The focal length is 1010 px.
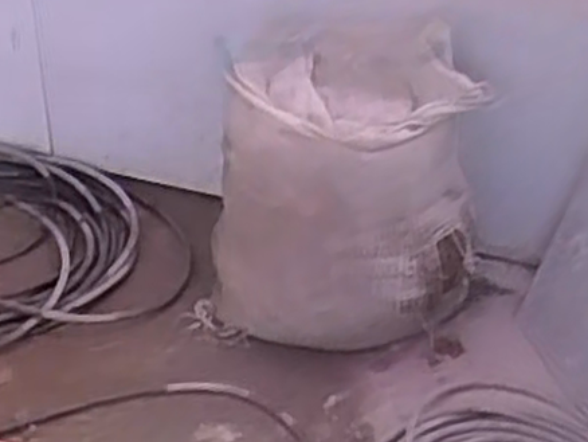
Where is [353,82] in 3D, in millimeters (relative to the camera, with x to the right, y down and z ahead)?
(70, -161, 1203)

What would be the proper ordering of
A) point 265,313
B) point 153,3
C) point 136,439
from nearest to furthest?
point 136,439
point 265,313
point 153,3

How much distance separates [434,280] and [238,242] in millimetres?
236

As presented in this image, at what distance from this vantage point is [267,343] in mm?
1182

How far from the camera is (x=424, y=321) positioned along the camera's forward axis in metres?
1.15

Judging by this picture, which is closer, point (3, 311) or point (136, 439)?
point (136, 439)

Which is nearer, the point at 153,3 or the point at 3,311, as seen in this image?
the point at 3,311

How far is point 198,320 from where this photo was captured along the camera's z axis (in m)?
1.21

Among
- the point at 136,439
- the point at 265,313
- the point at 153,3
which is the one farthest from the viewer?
the point at 153,3

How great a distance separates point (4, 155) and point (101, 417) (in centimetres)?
52.3

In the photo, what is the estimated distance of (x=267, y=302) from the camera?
3.794 ft

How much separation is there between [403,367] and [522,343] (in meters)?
0.15

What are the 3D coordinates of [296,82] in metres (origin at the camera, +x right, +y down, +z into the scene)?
(0.002, -0.157, 1.170)

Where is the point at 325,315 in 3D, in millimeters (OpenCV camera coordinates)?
(35, 103, 1098)

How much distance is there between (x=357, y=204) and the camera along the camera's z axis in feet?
3.56

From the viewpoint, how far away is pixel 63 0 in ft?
4.44

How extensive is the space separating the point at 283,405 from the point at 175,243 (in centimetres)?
33.0

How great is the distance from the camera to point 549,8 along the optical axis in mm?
1164

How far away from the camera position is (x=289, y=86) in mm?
1158

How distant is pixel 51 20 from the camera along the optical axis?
1.39 m

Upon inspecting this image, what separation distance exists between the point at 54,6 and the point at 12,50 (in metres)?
0.13

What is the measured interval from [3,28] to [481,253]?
28.57 inches

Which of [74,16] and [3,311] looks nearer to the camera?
[3,311]
